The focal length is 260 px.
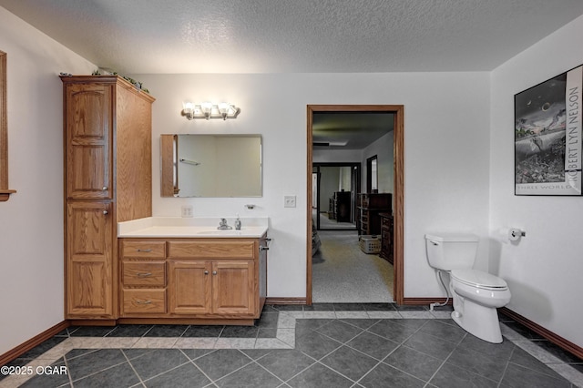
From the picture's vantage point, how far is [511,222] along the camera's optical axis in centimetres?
248

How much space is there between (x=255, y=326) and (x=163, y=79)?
2.61m

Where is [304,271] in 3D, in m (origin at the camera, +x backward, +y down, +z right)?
(-2.76, 0.81, 0.14)

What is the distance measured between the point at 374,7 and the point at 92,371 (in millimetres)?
3079

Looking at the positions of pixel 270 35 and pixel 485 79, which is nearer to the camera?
pixel 270 35

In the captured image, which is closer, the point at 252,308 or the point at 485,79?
the point at 252,308

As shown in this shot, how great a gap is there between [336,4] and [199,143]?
1786 mm

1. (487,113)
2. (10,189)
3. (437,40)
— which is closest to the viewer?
(10,189)

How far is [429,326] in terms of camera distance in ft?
7.65

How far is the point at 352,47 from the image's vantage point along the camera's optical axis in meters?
2.27

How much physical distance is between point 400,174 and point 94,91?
291 centimetres

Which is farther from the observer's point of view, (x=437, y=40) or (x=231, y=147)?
(x=231, y=147)

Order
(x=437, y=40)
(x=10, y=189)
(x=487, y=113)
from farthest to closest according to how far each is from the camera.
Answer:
(x=487, y=113) → (x=437, y=40) → (x=10, y=189)

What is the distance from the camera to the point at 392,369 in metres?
1.77

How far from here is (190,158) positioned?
2.78m

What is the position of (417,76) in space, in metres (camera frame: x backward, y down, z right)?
(-2.74, -1.22, 1.31)

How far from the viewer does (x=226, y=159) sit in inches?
110

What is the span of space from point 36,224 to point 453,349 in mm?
3321

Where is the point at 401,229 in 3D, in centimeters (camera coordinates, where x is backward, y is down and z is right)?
(-276, 37, 115)

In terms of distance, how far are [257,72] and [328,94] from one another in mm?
770

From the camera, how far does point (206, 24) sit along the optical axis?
195cm

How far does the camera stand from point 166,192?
276 cm

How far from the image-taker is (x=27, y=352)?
1927mm
